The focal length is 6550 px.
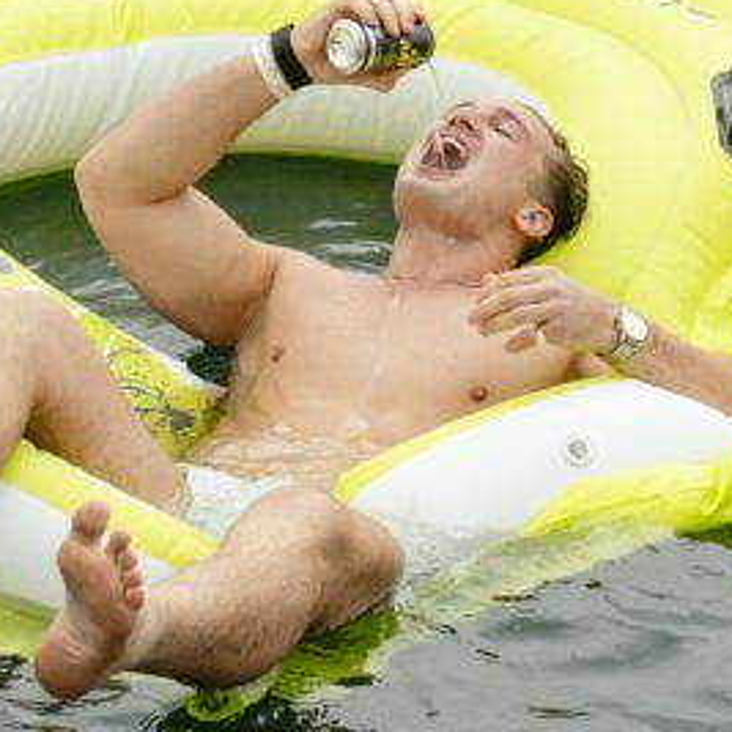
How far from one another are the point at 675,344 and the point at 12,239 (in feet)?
7.95

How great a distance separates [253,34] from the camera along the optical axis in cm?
1333

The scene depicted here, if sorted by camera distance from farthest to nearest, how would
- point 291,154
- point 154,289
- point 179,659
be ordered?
1. point 291,154
2. point 154,289
3. point 179,659

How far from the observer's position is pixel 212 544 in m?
9.72

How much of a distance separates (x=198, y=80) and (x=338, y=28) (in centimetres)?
38

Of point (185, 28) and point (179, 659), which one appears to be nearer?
point (179, 659)

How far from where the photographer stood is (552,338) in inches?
412

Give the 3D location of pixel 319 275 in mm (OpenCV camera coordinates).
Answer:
(-81, -157, 11367)

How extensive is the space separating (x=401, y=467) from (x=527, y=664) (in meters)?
0.58

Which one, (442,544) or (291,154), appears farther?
(291,154)

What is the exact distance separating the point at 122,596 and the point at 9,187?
5.05m

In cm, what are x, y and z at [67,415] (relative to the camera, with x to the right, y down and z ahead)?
(-46, 8, 1008)

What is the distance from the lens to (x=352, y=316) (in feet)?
36.7

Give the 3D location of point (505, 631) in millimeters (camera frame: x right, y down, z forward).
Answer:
(213, 405, 9988)

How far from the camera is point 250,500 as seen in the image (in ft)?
34.4

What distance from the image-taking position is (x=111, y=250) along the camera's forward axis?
37.1 feet

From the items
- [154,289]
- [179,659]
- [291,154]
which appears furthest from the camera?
[291,154]

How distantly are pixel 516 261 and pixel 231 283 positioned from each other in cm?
55

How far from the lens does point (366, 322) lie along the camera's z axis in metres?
11.1

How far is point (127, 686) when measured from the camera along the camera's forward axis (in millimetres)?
9529

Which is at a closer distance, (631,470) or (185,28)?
(631,470)

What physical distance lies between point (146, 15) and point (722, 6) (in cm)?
117

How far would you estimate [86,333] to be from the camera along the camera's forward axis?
35.7ft
